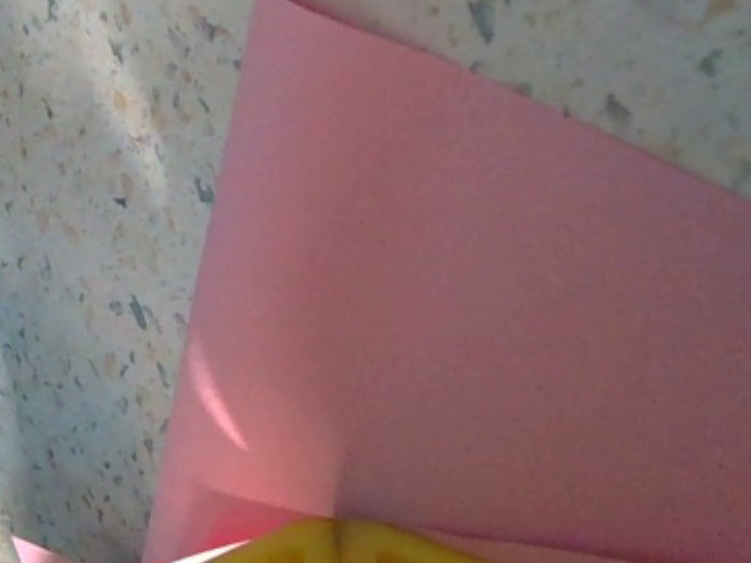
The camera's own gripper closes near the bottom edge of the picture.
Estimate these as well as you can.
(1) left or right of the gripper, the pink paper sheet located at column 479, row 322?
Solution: Right, I think.
